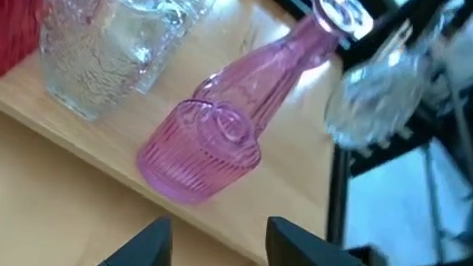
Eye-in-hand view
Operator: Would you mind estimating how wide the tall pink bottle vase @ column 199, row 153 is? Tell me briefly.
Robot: In reality, the tall pink bottle vase @ column 199, row 153 is 8.3 cm wide.
